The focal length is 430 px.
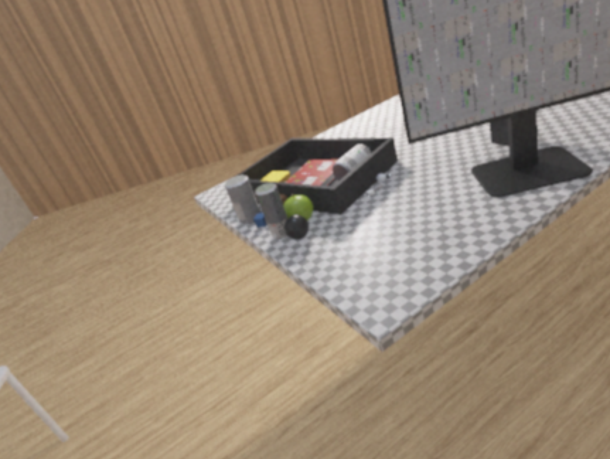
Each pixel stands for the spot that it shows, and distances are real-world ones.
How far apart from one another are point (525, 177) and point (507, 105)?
0.552 ft

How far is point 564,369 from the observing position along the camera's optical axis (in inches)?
61.06

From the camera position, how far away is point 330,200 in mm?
1084

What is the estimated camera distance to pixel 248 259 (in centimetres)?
280.7

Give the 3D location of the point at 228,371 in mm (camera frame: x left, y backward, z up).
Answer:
(358, -2012, -657)

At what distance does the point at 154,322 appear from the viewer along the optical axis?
2.515 m

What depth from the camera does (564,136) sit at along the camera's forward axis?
1106mm

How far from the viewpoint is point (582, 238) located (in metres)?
2.089

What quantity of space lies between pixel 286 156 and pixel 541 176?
0.785 m

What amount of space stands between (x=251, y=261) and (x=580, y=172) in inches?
82.79

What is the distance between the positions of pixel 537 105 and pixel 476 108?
0.129 metres

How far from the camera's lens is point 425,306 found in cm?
74.2

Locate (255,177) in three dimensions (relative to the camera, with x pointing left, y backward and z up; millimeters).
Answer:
(160, -1374, 164)

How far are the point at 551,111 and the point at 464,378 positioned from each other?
98.5 cm

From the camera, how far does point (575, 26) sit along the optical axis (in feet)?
2.784

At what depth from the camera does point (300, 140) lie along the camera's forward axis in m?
1.451

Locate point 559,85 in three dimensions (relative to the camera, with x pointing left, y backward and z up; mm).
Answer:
(-532, -906, 301)
